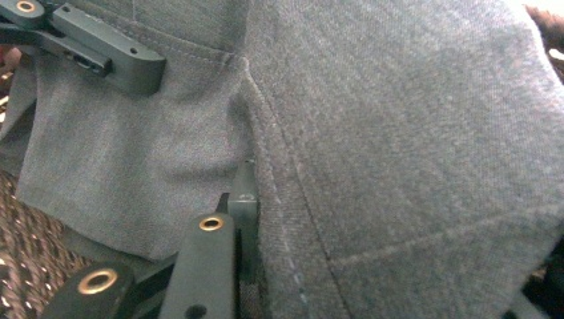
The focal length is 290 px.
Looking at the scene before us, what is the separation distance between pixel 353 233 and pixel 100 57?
0.384ft

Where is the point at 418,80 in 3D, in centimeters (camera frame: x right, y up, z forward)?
(3.0, 1.7, 6.2)

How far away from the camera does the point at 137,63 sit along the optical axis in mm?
116

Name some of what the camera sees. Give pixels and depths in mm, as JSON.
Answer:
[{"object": "cloth", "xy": [413, 133], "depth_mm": 61}]

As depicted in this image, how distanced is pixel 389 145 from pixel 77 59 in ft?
0.408

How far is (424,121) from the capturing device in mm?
60

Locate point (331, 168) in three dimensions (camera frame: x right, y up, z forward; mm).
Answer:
(12, -2, 69)

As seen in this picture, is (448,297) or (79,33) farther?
(79,33)

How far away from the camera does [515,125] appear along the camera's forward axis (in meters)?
0.055

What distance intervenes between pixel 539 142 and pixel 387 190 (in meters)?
0.028

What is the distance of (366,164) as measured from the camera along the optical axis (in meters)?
0.064

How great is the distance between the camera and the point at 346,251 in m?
0.063

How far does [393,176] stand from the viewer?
0.200ft

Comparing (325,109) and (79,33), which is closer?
(325,109)

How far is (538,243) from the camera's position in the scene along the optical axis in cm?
5.1

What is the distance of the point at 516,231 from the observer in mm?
51

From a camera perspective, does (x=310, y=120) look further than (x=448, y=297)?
Yes

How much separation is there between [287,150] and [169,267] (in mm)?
41
